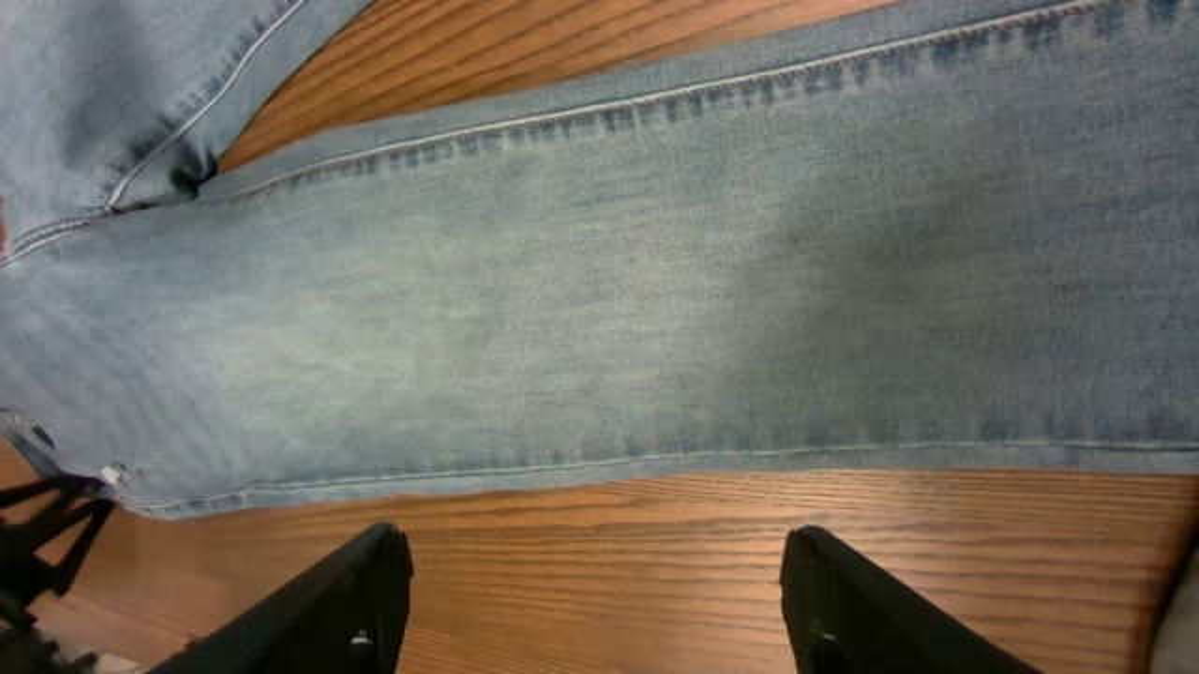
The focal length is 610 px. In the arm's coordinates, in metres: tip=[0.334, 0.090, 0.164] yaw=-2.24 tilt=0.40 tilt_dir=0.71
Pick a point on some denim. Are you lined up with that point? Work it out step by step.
Denim: pixel (800, 249)
Spot straight below the gripper: (762, 283)
Offset right in the picture ≈ 0.013 m
Offset up in the picture ≈ 0.016 m
Picture right, in the arm's axes = (cos(yaw), sin(yaw)) = (cos(-2.24), sin(-2.24)) = (-0.620, -0.784)
Picture up, in the arm's axes = (-sin(yaw), cos(yaw)) = (0.784, -0.620)
Move = offset right × picture right + offset up × picture up = 0.013 × (-0.620, -0.784) + 0.016 × (0.784, -0.620) = (0.004, -0.020) m
New position = tip + move = (0.334, 0.090) + (0.004, -0.020) = (0.338, 0.070) m
Distance to move = √(0.004² + (-0.020)²) = 0.02040 m
Lined up (within 0.02 m)? 0.02040 ≥ 0.02, so no
